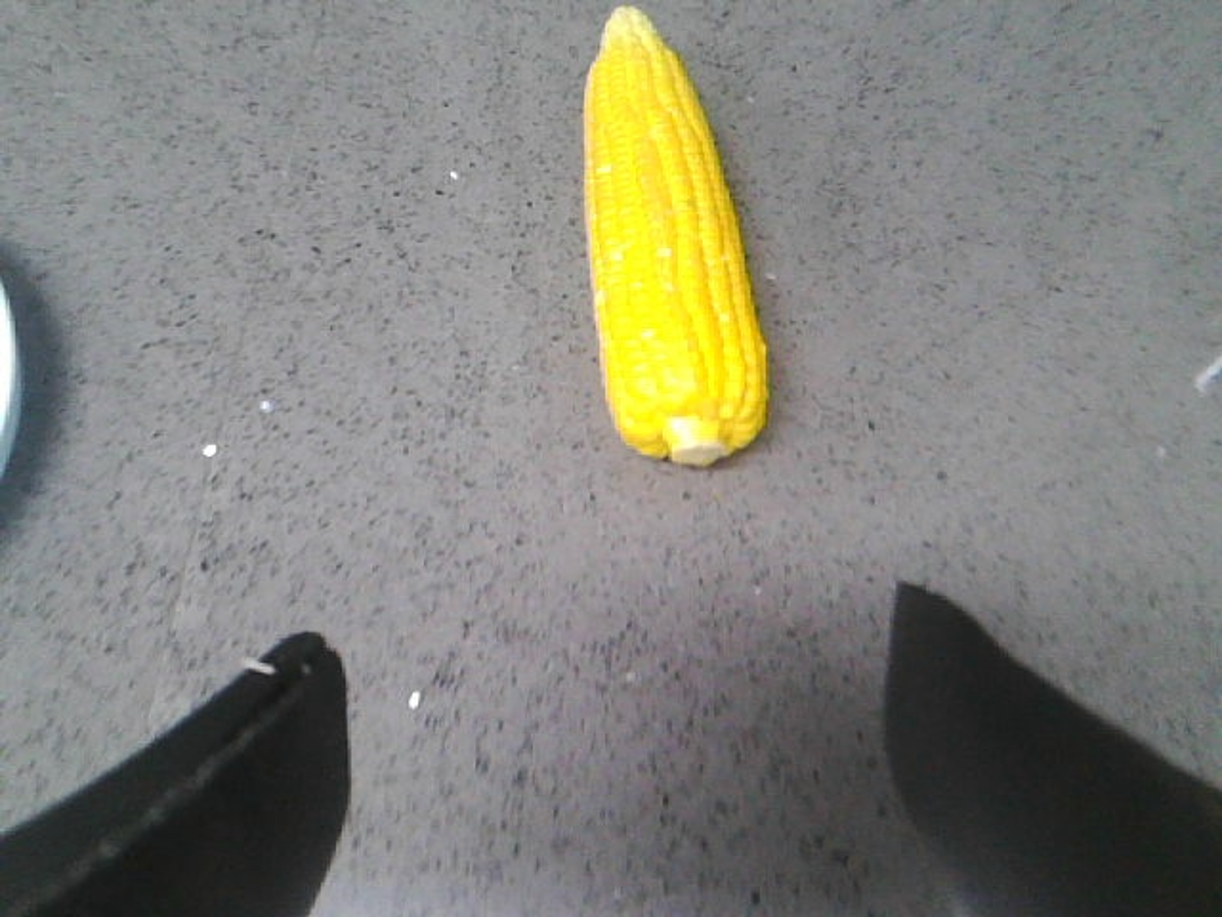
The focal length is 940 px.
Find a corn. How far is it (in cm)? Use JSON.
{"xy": [680, 342], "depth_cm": 27.1}
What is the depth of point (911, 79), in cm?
37.5
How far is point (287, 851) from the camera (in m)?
0.097
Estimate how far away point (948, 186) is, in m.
0.353
